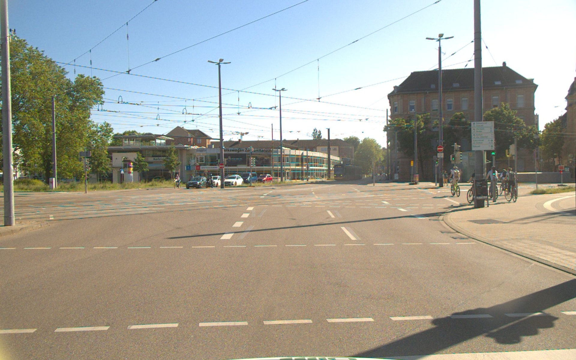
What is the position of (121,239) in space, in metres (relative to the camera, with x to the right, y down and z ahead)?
(-4.21, 1.47, 11.87)

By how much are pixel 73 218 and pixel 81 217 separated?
58cm

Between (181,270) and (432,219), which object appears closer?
(181,270)

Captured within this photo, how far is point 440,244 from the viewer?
11.3m

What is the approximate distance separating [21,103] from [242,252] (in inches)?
2851

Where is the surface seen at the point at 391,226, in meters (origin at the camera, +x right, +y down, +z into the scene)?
(3.11, 1.47, 15.31)

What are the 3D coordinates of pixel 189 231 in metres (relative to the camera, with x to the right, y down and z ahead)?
(-2.93, 1.47, 13.81)

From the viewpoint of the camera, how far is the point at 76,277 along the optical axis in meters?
7.44

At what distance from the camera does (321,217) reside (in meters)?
17.9

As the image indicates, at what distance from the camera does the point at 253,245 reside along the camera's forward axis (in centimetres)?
1090

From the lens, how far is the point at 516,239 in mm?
11888

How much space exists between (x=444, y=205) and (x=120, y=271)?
1879 centimetres

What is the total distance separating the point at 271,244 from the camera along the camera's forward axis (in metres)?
11.2

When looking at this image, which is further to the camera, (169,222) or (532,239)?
(169,222)

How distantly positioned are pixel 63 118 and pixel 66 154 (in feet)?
20.1

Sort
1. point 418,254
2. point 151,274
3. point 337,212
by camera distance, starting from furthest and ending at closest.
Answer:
1. point 337,212
2. point 418,254
3. point 151,274

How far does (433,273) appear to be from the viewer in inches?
313

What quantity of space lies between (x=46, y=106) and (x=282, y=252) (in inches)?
2536

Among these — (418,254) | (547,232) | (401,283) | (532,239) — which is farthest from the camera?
(547,232)

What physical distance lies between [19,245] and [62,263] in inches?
116

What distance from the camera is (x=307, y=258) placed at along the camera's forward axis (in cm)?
927

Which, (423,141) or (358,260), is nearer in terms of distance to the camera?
(358,260)

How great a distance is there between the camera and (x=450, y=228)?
14.8m
